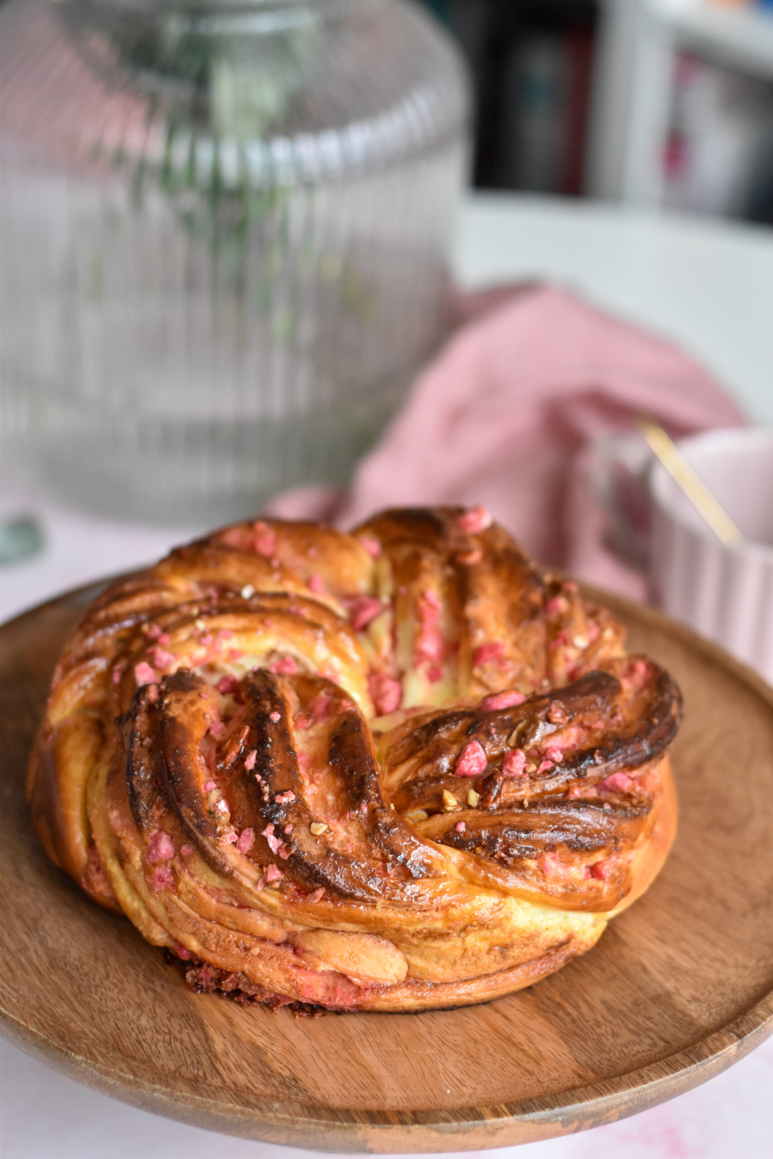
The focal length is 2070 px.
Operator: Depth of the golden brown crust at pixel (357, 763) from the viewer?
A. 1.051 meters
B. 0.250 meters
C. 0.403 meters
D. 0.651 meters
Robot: D
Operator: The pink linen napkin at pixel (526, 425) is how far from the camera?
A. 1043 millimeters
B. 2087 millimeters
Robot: A
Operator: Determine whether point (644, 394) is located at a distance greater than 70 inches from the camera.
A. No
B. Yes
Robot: A
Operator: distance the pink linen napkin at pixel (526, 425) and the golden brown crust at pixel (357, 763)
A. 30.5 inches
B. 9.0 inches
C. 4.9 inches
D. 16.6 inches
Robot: D
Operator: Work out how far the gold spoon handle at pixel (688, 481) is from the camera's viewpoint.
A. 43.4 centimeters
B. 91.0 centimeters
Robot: B
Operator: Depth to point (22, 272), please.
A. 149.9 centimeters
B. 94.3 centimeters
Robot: B
